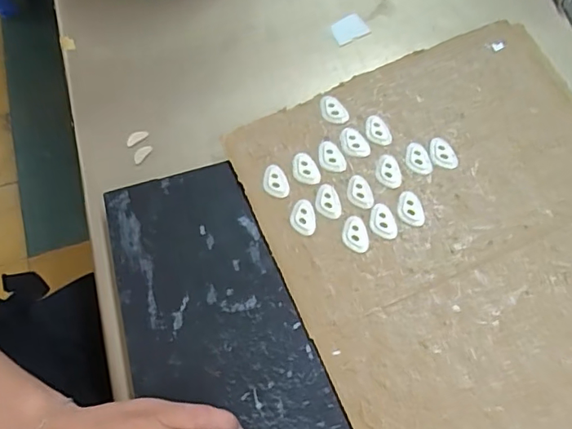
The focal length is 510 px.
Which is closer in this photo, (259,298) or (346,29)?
(259,298)

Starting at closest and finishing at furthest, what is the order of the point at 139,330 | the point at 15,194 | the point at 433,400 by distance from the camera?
the point at 433,400, the point at 139,330, the point at 15,194

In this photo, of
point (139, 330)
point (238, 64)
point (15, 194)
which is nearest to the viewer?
point (139, 330)

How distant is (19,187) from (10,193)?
0.090ft

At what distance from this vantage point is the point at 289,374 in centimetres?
32.0

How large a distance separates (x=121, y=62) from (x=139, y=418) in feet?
0.995

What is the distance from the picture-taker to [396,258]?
338 millimetres

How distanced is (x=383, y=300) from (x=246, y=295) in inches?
3.52

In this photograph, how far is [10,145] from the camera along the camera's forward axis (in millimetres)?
1238

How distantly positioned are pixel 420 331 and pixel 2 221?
1.119 metres

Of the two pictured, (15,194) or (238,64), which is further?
(15,194)

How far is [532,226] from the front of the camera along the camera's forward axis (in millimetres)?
340

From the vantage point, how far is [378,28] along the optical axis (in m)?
0.442

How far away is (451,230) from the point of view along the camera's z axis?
343 mm

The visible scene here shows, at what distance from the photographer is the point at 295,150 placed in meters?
0.370

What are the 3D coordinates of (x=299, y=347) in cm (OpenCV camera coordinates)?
(0.9, 8.4, 32.5)

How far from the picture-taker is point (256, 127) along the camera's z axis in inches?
15.05

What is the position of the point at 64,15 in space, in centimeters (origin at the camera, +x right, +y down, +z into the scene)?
(-20.4, -18.2, 47.1)

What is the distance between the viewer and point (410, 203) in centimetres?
35.0

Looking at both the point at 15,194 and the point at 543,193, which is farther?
the point at 15,194

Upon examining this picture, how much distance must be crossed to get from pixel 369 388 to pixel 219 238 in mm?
140

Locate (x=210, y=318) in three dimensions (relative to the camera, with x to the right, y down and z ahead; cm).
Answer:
(-5.0, 6.8, 33.6)

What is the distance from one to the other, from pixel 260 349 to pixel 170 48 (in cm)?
27.3
